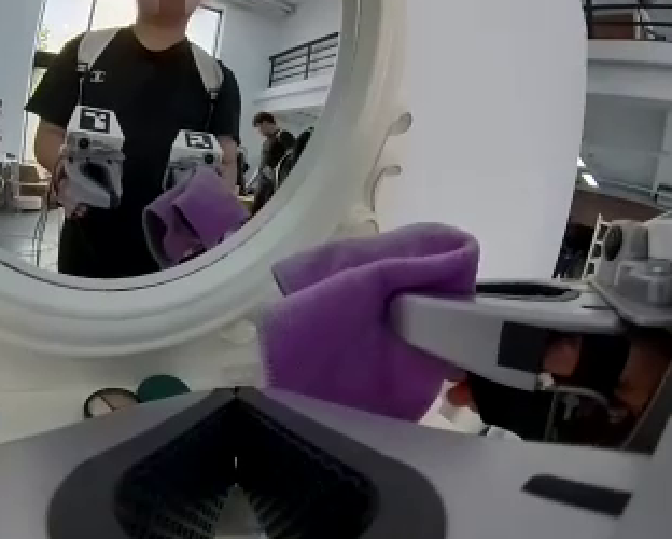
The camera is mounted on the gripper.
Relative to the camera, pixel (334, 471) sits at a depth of 0.071 m.
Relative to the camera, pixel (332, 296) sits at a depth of 0.159 m.
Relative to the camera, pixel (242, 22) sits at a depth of 4.386 m.
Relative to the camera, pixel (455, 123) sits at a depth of 0.439 m.
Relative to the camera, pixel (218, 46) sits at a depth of 4.319 m.
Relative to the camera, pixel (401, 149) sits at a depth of 0.380 m.
